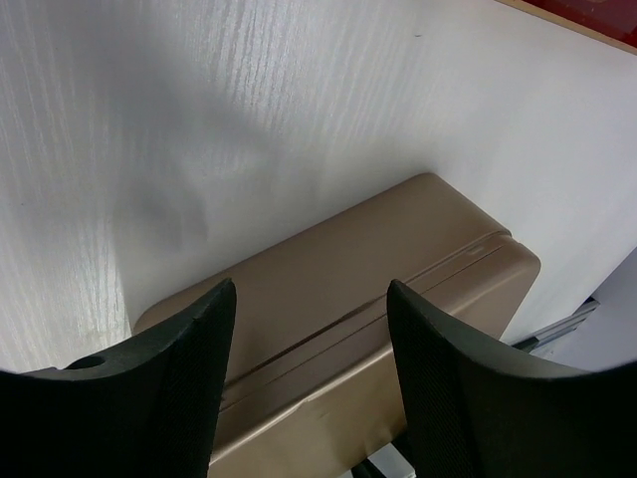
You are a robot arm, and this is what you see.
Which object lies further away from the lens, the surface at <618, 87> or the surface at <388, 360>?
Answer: surface at <618, 87>
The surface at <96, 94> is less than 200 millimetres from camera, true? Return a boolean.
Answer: True
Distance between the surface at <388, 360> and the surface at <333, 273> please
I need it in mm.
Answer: 43
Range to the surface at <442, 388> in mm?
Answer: 84
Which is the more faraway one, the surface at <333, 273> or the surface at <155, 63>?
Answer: surface at <333, 273>
